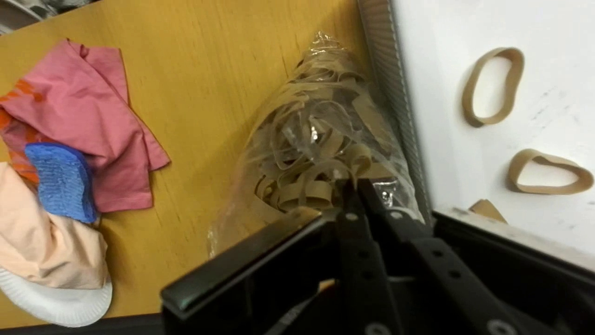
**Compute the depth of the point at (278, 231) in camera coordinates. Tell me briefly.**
Approximately 115 millimeters.

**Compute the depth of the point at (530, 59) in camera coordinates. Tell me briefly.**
Approximately 222 millimeters.

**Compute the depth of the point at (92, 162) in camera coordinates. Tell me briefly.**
Approximately 408 millimeters.

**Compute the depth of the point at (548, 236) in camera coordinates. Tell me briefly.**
Approximately 263 millimeters.

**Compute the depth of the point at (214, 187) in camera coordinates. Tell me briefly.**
Approximately 468 millimeters.

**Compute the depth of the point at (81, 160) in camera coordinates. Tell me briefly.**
Approximately 389 millimeters.

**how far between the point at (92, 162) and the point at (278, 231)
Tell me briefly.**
roughly 378 millimeters

